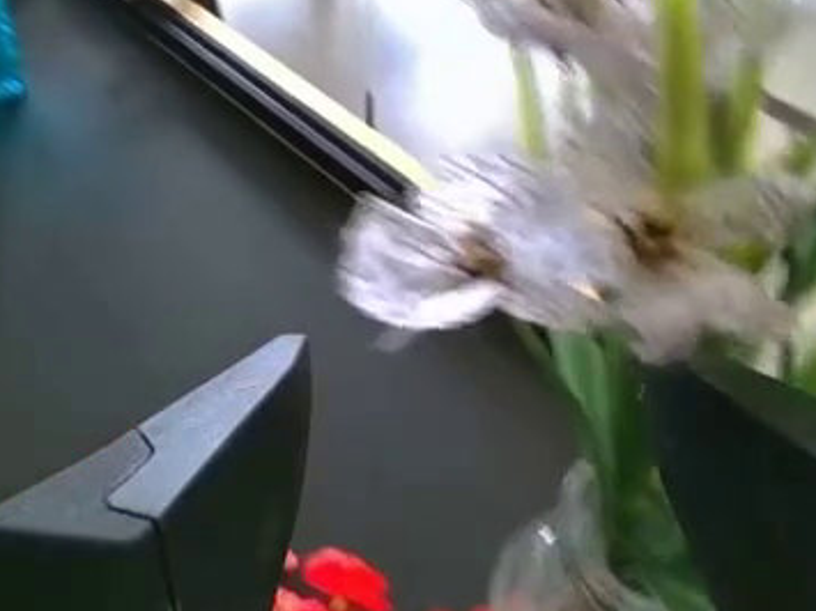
1. What is the separation between the fingertips and the red flower at pixel 339,573 (mm)? Just the number.
224
